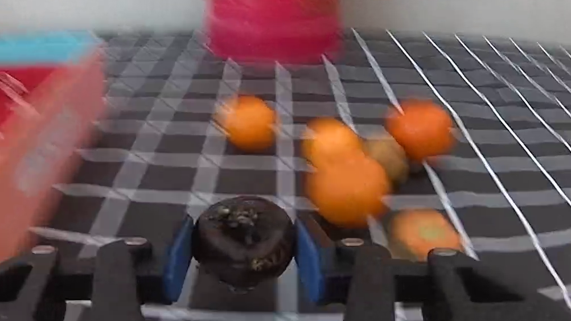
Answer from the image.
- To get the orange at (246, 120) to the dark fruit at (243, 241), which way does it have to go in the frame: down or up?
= down
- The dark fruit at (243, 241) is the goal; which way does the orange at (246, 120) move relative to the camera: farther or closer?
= closer
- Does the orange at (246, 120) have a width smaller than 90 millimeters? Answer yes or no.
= Yes
